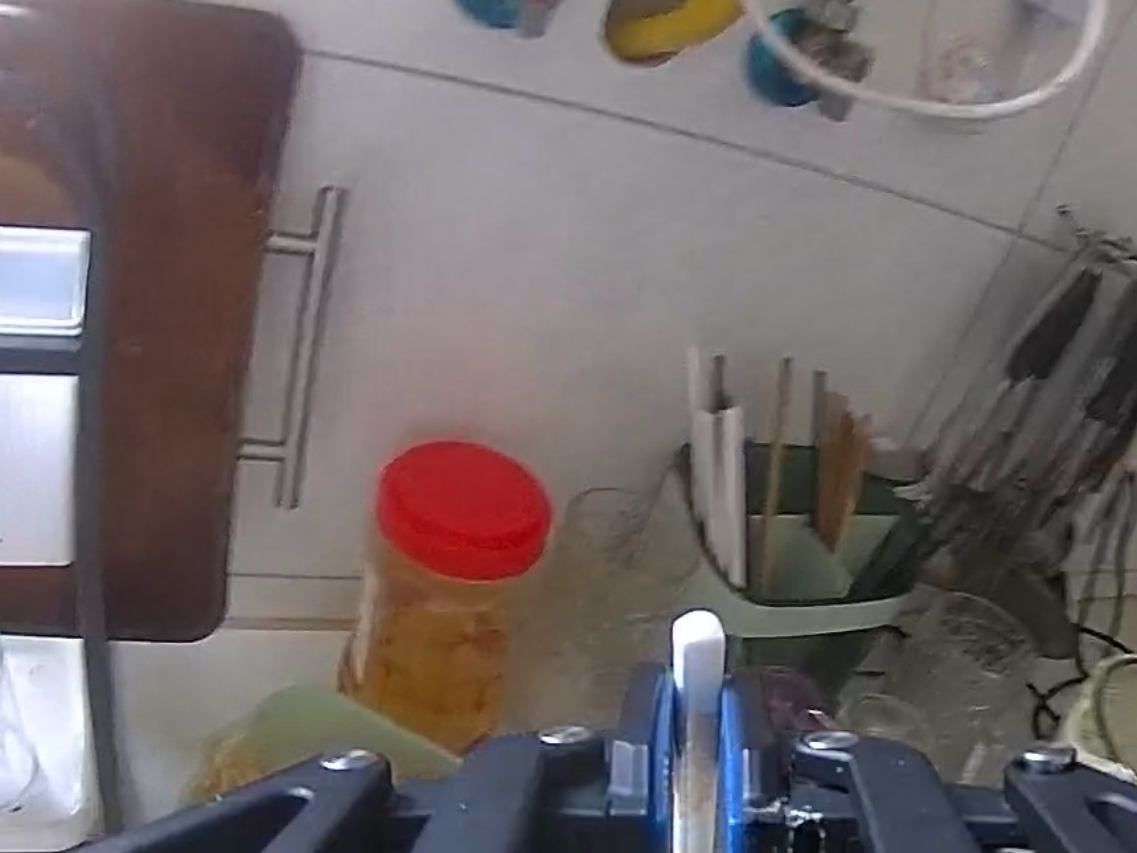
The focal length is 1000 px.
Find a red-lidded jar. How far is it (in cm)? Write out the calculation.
Pixel: (462, 521)
Edge pixels: (365, 570), (509, 609)
Apparent size = sqrt((509 - 365)^2 + (609 - 570)^2) = 149 px
Actual size ≈ 7.7 cm
Distance = focal length * actual size / apparent size = 1000 * 7.7 / 149 = 51.7 cm
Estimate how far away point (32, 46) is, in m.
0.304
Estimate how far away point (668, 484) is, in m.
0.589
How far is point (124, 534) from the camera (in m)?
0.405
